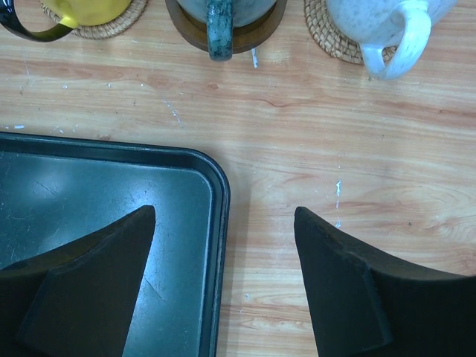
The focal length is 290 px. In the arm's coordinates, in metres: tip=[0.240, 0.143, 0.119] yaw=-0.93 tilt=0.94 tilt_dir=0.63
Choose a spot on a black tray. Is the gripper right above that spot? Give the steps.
Black tray: at (89, 193)
Spot straight below the gripper: (226, 208)
Offset right in the image ≈ -0.121 m
Offset up in the image ≈ 0.012 m
Image right, in the arm's axes = (cos(yaw), sin(yaw)) = (cos(-0.93), sin(-0.93)) = (0.598, -0.802)
Image up, in the arm's axes = (-sin(yaw), cos(yaw)) = (0.802, 0.598)
Move = offset right × image right + offset up × image up = -0.121 × (0.598, -0.802) + 0.012 × (0.802, 0.598) = (-0.063, 0.104) m
New position = tip + move = (0.240, 0.143) + (-0.063, 0.104) = (0.177, 0.247) m
Distance to move = √((-0.063)² + 0.104²) = 0.122 m
Lined up (within 0.02 m)? 0.122 ≥ 0.02, so no
